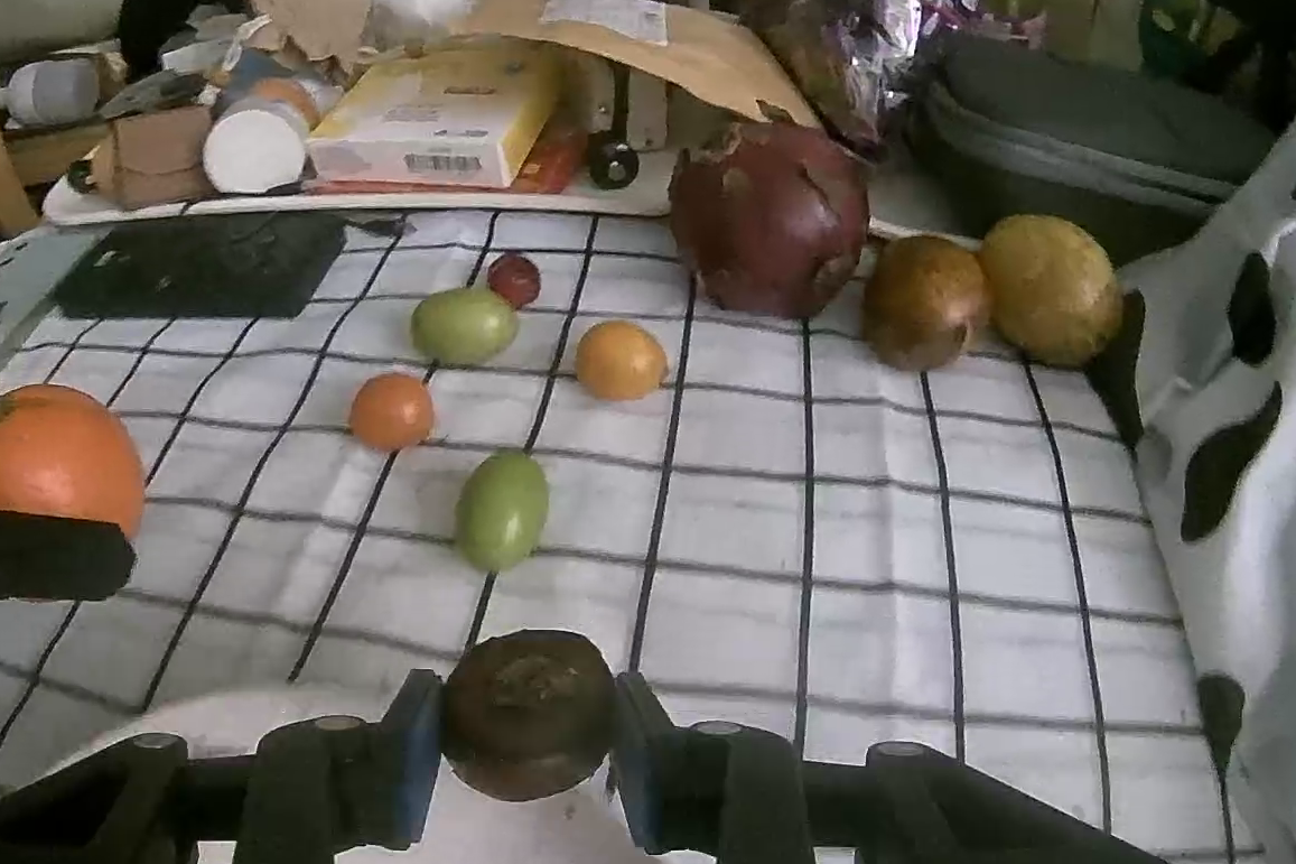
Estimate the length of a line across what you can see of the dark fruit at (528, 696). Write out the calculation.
Actual size ≈ 2.9 cm
Edges: (528, 630), (528, 801)
Apparent size = 801 - 630 = 171 px
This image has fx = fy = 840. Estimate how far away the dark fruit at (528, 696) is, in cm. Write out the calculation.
Distance from the camera = focal length * actual size / apparent size = 840 * 2.9 / 171 = 14.2 cm
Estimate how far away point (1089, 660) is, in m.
0.203
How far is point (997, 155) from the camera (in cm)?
27.9
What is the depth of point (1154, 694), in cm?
19.2
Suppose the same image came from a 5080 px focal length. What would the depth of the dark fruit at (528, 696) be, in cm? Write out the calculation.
Distance from the camera = focal length * actual size / apparent size = 5080 * 2.9 / 171 = 86.2 cm
